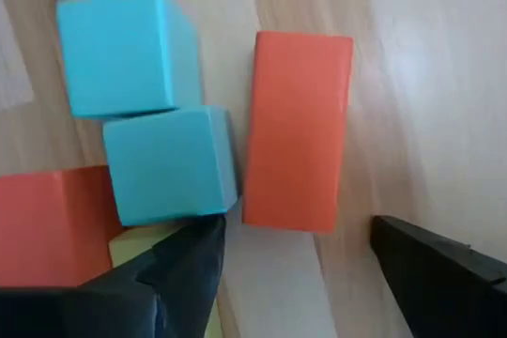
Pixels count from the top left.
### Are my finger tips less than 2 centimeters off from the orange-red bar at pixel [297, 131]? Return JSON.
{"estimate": false}

